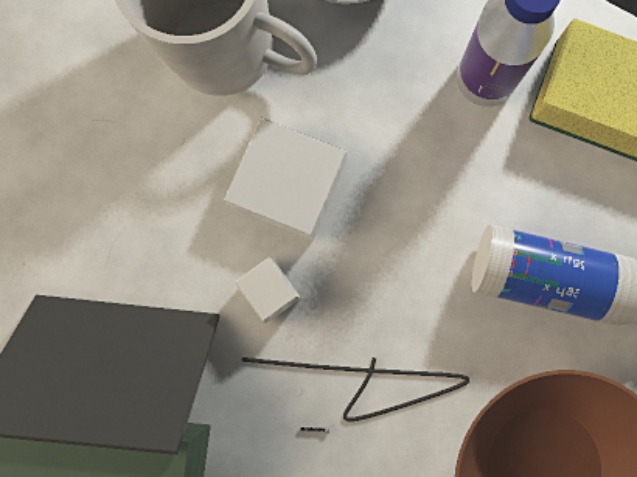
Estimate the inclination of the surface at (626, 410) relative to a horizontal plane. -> 61°.
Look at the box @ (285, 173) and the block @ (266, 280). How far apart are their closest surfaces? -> 24mm.
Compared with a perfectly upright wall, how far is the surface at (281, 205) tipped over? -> 90°.
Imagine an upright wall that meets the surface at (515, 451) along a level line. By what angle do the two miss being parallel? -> 90°.
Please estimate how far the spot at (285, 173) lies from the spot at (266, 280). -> 75mm.
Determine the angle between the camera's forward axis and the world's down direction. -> 8°.
